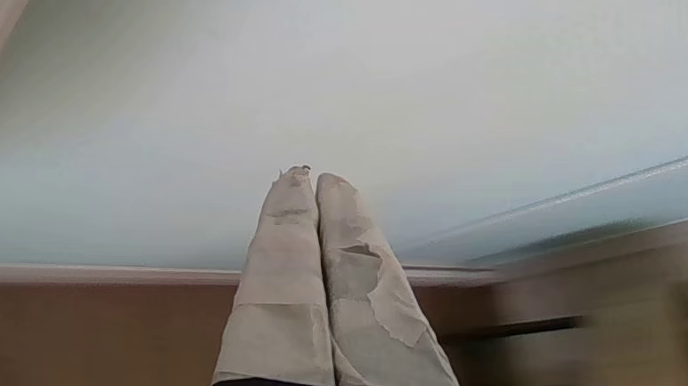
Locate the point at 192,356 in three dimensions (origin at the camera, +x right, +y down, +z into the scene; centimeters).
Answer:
(-30.9, 33.3, 112.2)

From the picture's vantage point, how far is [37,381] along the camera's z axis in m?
0.88

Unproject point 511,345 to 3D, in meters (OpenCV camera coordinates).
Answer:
(0.464, 0.432, 1.675)

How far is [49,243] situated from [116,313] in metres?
0.28

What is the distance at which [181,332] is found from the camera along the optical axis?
112.2 cm

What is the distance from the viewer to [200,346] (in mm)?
1149

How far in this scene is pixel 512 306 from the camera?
1696 mm

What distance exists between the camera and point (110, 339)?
3.293ft

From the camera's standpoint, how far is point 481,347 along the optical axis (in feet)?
5.46

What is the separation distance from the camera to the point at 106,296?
1.02m

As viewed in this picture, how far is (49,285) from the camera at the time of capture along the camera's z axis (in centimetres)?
95.0

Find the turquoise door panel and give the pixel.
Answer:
(355, 49)

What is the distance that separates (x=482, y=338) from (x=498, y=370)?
103mm
